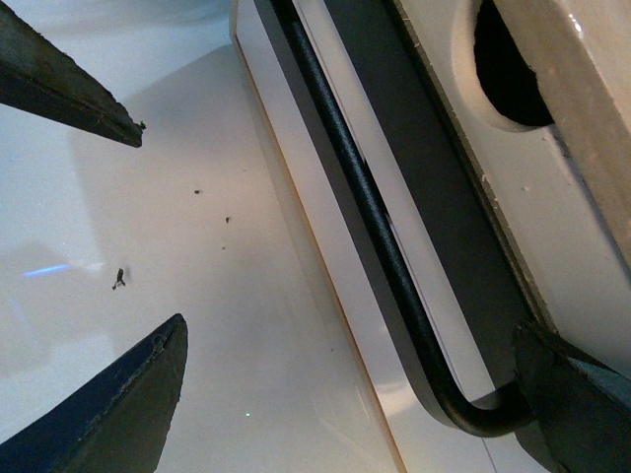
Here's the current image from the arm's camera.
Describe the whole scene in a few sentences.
A pale, slightly shiny surface with a few dark specks fills the left side of the view. A long black tube-like piece runs diagonally down beside a white strip, with a beige part that has a round dark hole at the upper right. Dark finger-like shapes poke in from the edges.
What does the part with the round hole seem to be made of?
It looks like beige painted metal or hard plastic.
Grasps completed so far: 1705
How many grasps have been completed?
1705 grasps
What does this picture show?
It is a close-up of a long black rounded piece lying along white and beige parts, next to a pale speckled surface.
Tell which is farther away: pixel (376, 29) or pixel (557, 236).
Checking pixel (376, 29) against pixel (557, 236), the farther from the camera turns out to be pixel (376, 29).
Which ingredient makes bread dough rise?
Yeast
